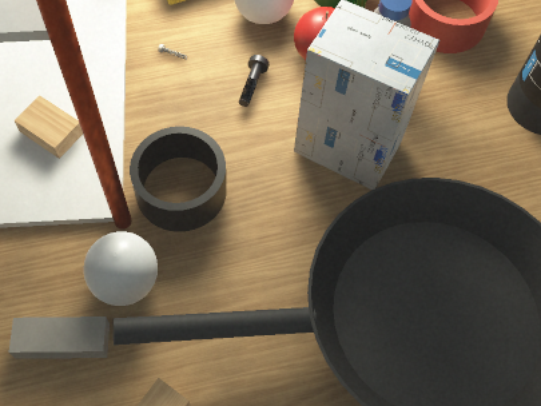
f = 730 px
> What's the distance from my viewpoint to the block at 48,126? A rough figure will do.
28 in
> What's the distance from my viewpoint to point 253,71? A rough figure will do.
31 in
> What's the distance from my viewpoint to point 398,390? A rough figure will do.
26 in
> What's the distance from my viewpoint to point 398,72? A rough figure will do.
24 in
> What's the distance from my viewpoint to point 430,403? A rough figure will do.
25 in
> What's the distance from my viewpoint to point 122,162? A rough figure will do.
29 in
